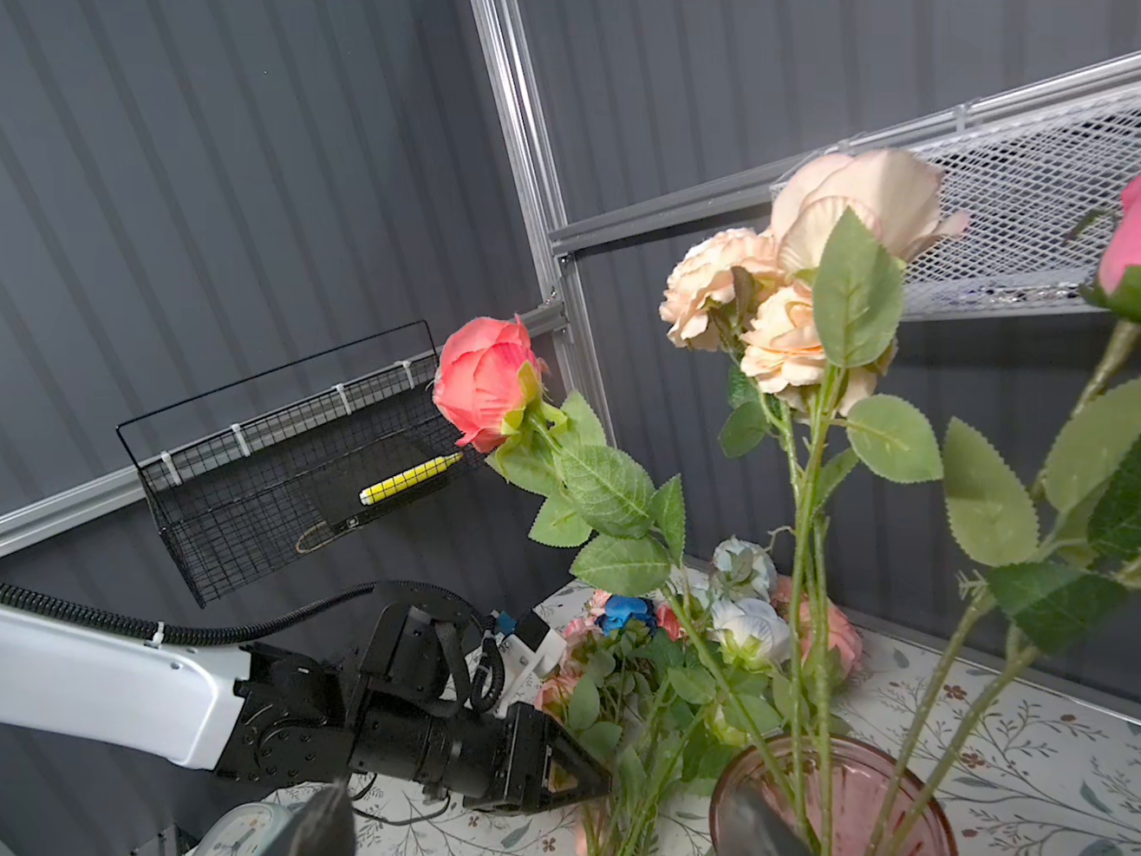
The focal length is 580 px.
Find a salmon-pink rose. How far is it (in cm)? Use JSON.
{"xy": [483, 389], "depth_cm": 32.2}
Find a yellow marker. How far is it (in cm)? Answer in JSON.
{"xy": [396, 484], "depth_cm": 62.6}
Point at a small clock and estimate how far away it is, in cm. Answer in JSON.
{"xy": [251, 823], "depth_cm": 61.8}
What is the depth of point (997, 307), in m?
0.380
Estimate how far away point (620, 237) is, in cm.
74.5
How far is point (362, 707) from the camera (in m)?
0.395
